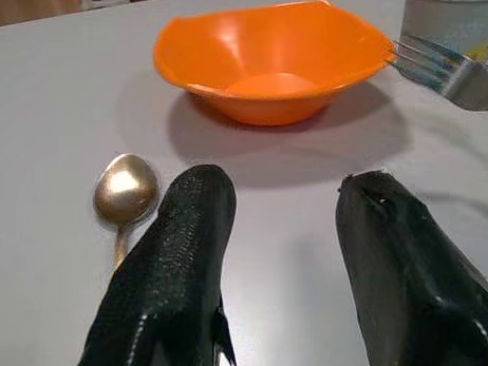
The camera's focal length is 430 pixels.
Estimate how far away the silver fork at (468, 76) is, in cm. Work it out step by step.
Real size ~ 2.5 cm
Endpoints: (455, 103), (476, 61)
Size in pixels = sqrt((476 - 455)**2 + (103 - 61)**2) = 47 px
Depth = focal length * real size / size in pixels = 430 * 2.5 / 47 = 22.9 cm
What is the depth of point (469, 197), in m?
0.27
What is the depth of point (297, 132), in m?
0.33
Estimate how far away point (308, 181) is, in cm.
28.5
